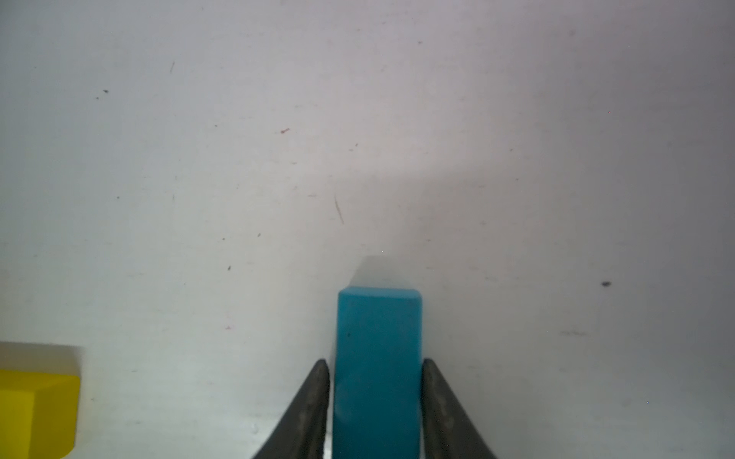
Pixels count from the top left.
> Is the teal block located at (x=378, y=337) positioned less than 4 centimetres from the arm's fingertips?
yep
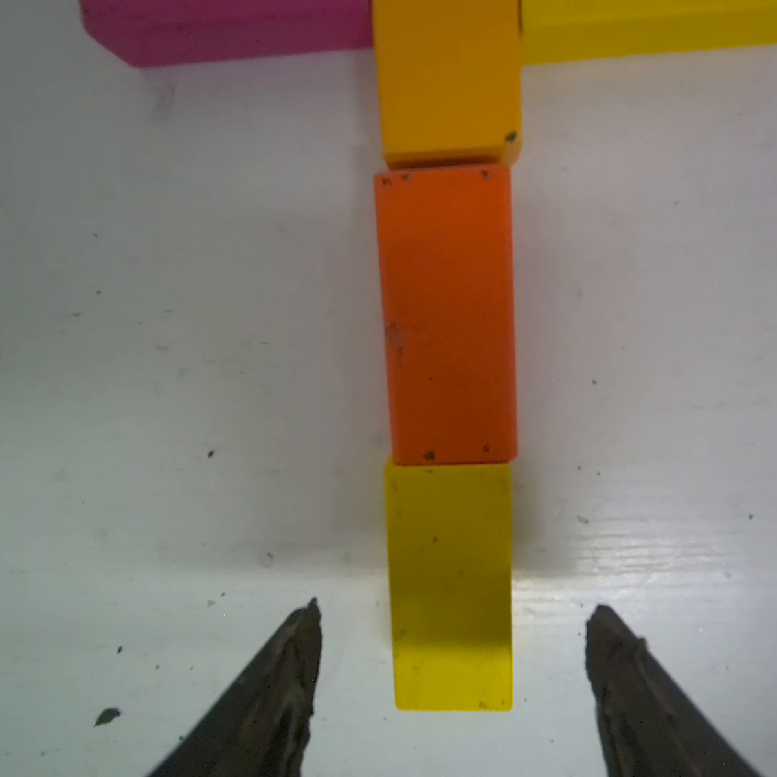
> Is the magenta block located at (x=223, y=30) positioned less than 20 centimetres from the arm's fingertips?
yep
